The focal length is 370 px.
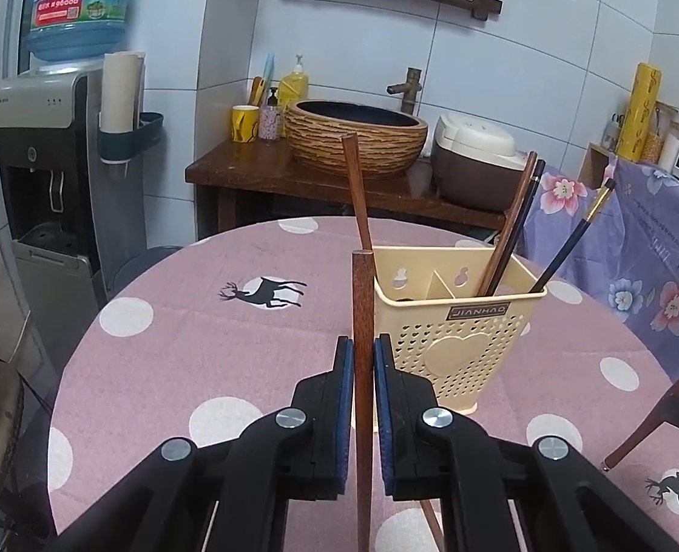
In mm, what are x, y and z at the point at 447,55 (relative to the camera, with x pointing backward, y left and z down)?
(-1023, -345, -715)

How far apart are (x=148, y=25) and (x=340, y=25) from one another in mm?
607

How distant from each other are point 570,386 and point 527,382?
2.51 inches

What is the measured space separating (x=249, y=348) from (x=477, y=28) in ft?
3.880

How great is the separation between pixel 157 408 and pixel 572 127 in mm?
1460

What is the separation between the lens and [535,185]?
0.966 ft

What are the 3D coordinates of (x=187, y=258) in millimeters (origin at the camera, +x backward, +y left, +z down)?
(-500, 216, -22)

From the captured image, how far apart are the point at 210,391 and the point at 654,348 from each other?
0.967 meters

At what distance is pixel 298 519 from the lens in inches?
9.36

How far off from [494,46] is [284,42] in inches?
27.47

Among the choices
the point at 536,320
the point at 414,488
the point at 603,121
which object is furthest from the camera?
the point at 603,121

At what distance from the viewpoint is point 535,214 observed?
0.817 m

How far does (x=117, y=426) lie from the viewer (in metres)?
0.270

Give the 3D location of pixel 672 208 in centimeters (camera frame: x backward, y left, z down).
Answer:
(-70.5, -91.0, -16.8)

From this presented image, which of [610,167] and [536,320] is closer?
[536,320]

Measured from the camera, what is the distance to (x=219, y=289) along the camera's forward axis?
1.500 ft

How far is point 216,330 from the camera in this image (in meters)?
0.397

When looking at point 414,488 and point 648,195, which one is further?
point 648,195

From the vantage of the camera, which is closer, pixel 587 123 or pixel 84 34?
pixel 84 34

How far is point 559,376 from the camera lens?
0.390 m

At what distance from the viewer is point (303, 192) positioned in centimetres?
83.1

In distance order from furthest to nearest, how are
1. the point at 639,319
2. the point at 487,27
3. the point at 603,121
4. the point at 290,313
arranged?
the point at 603,121 → the point at 487,27 → the point at 639,319 → the point at 290,313

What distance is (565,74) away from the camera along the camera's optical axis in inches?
39.29
